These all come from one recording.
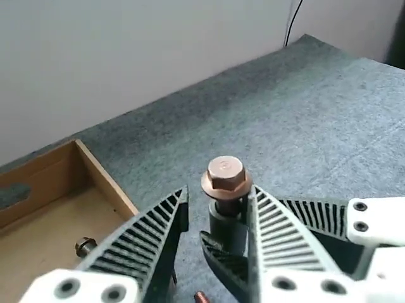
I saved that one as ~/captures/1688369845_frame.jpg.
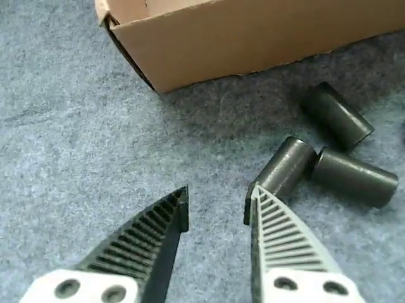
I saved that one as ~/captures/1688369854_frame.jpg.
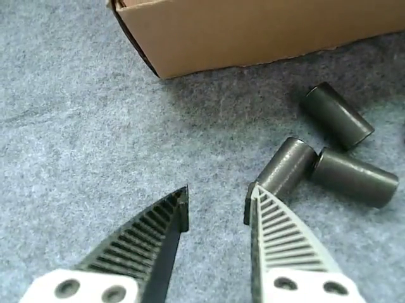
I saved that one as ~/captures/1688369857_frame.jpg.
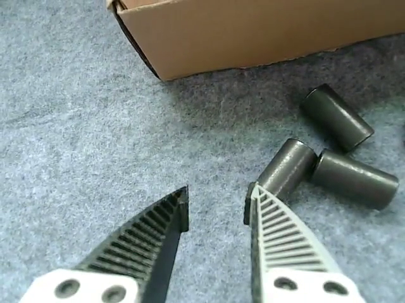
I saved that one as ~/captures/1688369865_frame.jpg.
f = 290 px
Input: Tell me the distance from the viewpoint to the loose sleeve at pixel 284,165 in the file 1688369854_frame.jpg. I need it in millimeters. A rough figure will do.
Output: 129 mm
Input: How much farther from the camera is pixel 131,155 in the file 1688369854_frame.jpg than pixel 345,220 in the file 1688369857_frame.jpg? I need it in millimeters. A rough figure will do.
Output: 22 mm
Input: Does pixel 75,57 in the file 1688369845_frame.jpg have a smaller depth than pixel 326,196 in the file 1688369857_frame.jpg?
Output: no
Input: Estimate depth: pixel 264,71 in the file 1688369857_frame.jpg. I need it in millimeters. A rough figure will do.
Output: 154 mm
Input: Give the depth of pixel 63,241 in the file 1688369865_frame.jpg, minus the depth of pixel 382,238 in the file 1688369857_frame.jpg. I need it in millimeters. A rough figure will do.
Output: 21 mm
